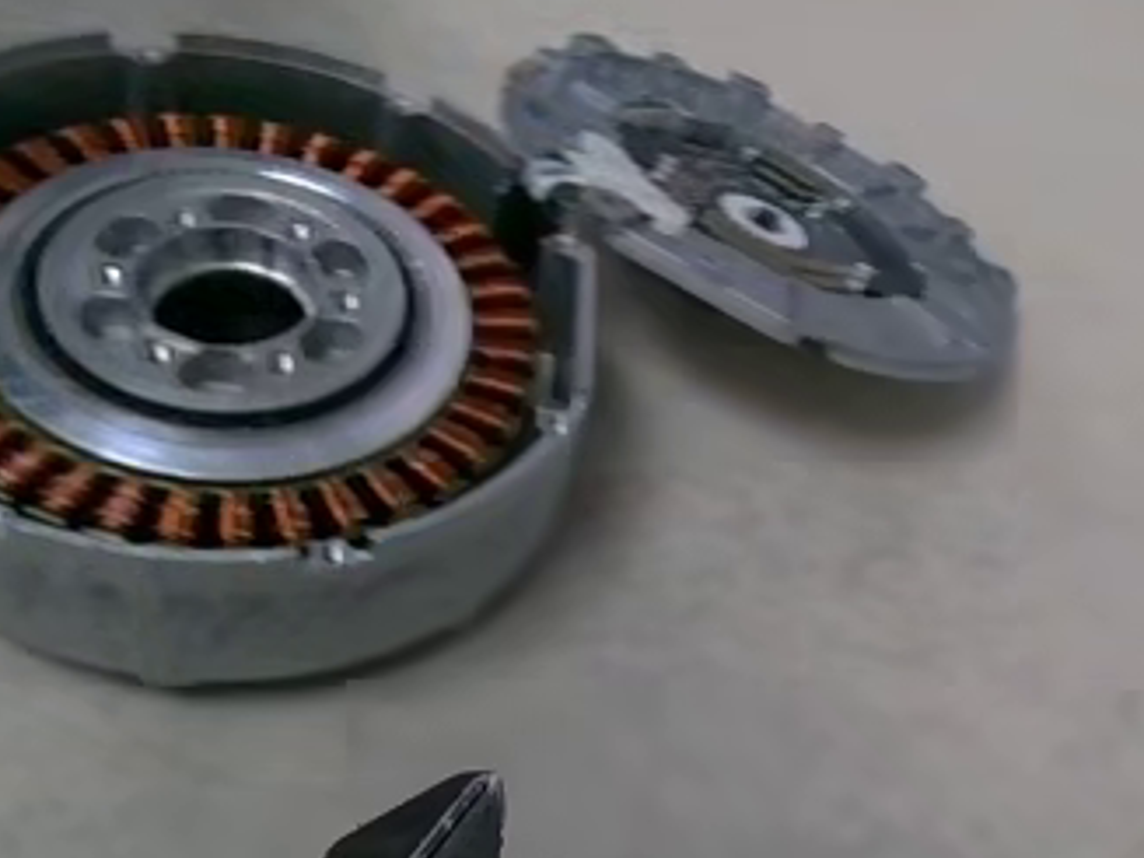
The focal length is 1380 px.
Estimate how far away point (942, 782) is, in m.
0.170
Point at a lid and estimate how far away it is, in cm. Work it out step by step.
Pixel: (806, 236)
Edges: (515, 71), (1010, 347)
Span in pixels = √((1010 - 515)² + (347 - 71)²) = 567 px
True span ≈ 8.6 cm
Distance = focal length × true span / span in pixels = 1380 × 8.6 / 567 = 20.9 cm
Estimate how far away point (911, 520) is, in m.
0.196
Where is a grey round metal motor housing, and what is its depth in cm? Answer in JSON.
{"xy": [145, 467], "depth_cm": 14.2}
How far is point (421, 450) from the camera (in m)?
0.156
